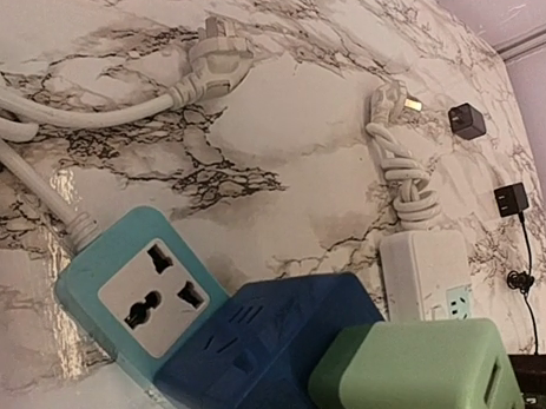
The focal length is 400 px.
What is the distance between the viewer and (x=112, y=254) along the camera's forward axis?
0.14m

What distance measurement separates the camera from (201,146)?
20.8 cm

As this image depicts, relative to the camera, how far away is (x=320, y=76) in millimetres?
281

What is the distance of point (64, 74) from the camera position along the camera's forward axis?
0.17 meters

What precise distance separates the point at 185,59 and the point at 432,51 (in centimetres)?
32.8

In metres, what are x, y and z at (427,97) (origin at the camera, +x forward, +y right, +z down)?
(0.378, 0.156, -0.112)

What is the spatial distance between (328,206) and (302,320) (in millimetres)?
152

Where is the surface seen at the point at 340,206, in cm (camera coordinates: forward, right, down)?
(25.7, 4.4, 0.1)

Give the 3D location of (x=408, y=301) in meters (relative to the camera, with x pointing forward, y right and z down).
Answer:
(0.242, 0.088, 0.062)

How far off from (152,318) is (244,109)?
138 mm

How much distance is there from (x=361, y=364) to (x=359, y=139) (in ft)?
0.74

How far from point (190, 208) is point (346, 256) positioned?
10.7 centimetres

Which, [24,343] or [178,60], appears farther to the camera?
[178,60]

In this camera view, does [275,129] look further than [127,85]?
Yes

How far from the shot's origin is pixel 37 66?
0.538ft

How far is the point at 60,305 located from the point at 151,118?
0.332 feet

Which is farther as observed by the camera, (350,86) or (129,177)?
(350,86)

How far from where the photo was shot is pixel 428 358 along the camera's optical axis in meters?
0.07

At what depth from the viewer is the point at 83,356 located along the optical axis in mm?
146

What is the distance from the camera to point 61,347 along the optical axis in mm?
142

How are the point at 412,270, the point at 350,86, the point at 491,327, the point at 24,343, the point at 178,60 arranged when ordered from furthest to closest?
the point at 350,86 > the point at 412,270 > the point at 178,60 > the point at 24,343 > the point at 491,327

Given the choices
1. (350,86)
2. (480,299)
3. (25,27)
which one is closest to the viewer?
(25,27)

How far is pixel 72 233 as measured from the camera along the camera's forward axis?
0.16 meters
